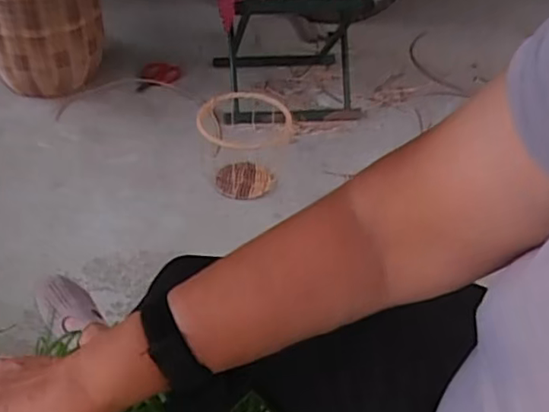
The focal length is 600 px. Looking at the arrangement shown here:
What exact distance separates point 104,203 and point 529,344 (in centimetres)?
113.6

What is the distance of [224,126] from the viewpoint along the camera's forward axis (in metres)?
1.570

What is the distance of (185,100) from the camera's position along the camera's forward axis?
66.76 inches

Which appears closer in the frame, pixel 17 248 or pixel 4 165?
pixel 17 248

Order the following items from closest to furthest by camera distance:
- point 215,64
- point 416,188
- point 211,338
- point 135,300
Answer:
point 416,188 → point 211,338 → point 135,300 → point 215,64

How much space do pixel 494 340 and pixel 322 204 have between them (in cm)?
13.3

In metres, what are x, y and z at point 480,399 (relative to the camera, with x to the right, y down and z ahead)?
(0.102, 0.096, 0.297)

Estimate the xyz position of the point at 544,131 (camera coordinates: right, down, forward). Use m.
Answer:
(0.118, -0.032, 0.271)

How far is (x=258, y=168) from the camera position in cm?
145.0

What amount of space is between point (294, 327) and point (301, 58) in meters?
1.707

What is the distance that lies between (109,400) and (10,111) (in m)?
1.387

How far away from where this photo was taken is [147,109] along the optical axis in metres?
1.612

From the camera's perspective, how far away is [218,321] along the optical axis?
364 mm

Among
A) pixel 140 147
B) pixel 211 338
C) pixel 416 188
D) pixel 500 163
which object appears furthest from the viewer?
pixel 140 147

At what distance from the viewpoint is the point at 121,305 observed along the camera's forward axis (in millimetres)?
1108

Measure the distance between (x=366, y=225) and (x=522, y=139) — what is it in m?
0.104

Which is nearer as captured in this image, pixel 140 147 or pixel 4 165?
pixel 4 165

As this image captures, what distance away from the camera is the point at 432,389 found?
0.448 meters

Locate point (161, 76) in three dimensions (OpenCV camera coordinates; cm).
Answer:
(-32.9, -37.6, 174.5)

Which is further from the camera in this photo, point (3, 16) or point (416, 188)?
point (3, 16)

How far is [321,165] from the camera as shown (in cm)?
151.6

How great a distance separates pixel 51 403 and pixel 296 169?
1.110 m

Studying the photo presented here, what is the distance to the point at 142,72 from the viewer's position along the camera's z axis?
1713 mm
